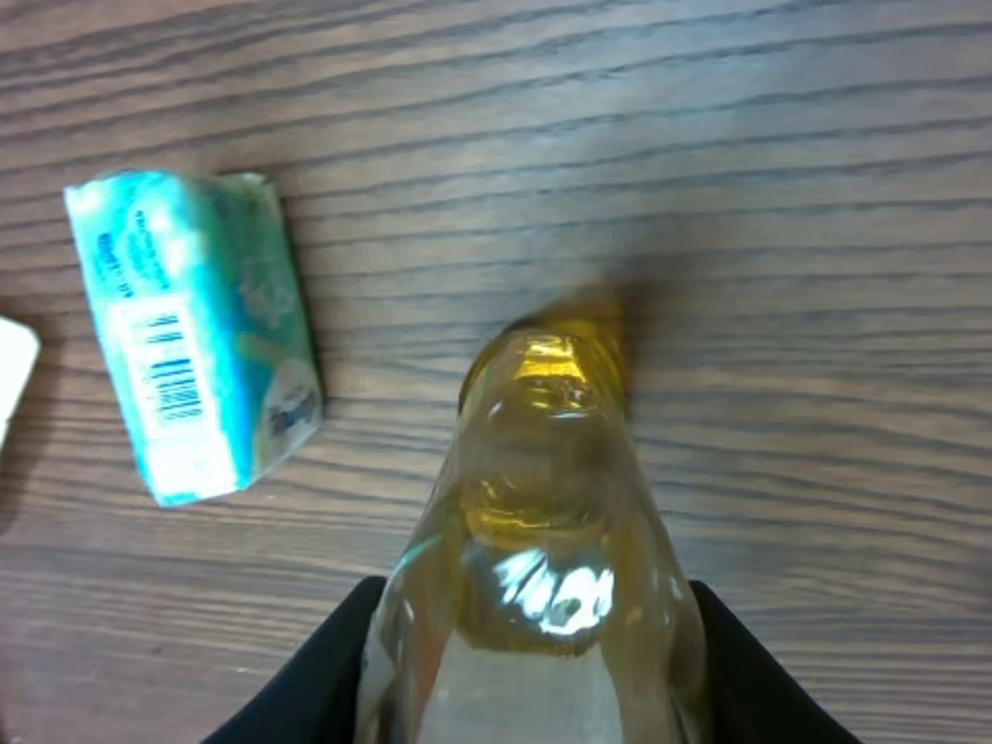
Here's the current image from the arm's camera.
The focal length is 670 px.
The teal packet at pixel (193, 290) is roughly 4.9 centimetres across.
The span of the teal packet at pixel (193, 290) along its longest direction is 7.2 centimetres.
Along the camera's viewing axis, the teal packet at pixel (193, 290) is 14.8 centimetres out.
